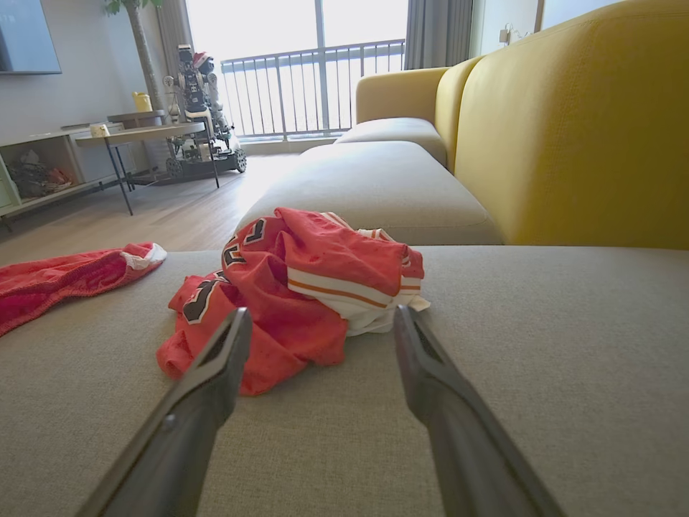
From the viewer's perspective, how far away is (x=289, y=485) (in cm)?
19.5

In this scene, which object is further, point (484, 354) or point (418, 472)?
point (484, 354)

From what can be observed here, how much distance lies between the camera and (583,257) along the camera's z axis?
0.446m

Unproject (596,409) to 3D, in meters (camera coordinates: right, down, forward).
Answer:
(0.164, 0.099, 0.233)

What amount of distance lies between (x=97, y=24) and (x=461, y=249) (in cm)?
375.6

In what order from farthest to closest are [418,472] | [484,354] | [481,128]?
[481,128] > [484,354] > [418,472]

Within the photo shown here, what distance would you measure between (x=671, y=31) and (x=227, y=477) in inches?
29.00

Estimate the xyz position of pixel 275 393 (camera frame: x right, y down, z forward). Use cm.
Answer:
(-5.1, 10.0, 25.3)

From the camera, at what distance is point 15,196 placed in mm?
1865

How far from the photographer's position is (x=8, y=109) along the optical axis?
213.7cm

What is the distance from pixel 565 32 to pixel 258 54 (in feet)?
13.070

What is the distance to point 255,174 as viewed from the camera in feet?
9.985

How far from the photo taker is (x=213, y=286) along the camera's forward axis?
269 mm

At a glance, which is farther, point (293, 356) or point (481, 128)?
point (481, 128)

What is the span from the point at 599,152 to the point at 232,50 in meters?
4.272

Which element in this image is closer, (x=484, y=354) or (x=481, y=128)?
(x=484, y=354)

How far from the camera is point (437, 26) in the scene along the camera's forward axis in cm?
334.1

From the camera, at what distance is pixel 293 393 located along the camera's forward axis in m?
0.251

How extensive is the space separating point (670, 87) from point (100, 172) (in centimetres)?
299.9

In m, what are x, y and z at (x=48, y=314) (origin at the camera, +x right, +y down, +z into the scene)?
(-0.340, 0.063, 0.372)

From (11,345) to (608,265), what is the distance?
65.3 centimetres

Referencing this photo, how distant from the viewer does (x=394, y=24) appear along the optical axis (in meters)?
3.576

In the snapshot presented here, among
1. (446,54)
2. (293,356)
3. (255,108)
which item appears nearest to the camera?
(293,356)
